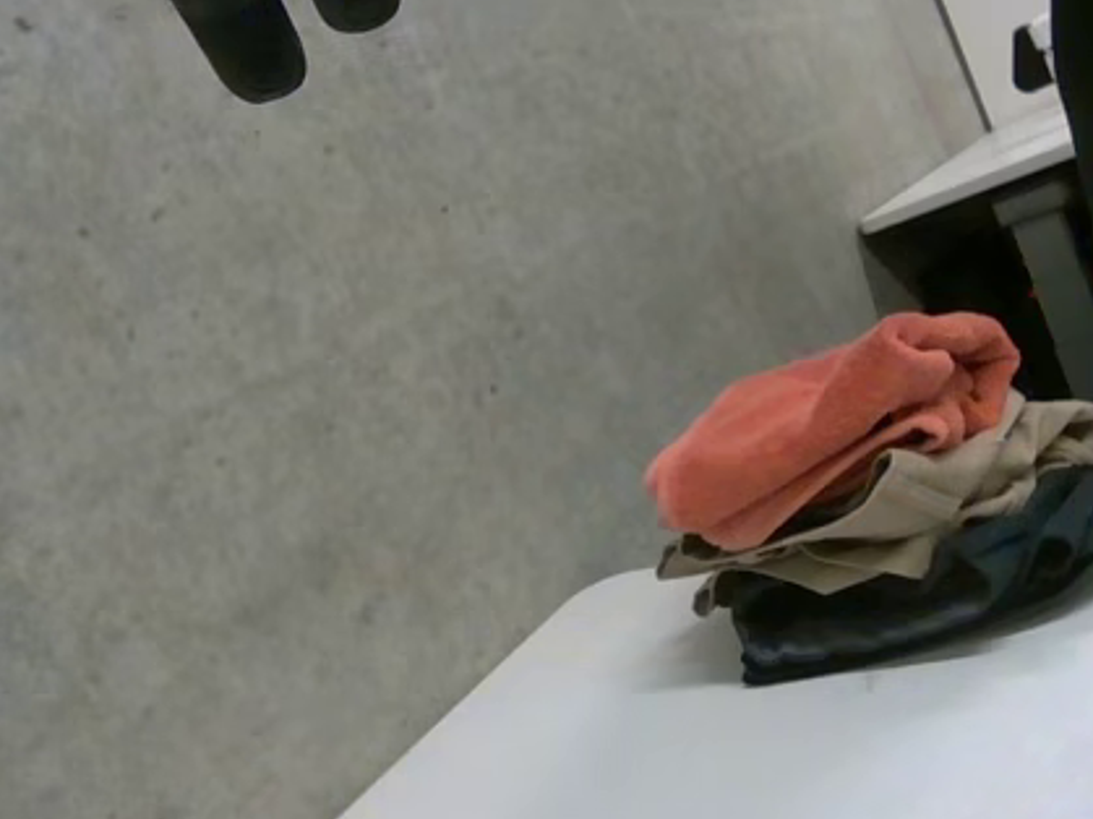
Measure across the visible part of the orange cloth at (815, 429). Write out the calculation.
Actual size ~ 24.0 cm
Opposite edges: (661, 508), (1005, 334)
Apparent size = sqrt((1005 - 661)**2 + (508 - 334)**2) = 386 px
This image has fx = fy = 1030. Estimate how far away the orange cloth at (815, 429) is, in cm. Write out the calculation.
Distance from the camera = focal length * actual size / apparent size = 1030 * 24.0 / 386 = 64.0 cm
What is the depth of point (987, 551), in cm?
56.0
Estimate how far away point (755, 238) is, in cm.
148.5
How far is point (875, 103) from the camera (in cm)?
205.9
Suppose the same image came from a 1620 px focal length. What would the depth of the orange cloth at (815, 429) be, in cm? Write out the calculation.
Distance from the camera = focal length * actual size / apparent size = 1620 * 24.0 / 386 = 100.7 cm
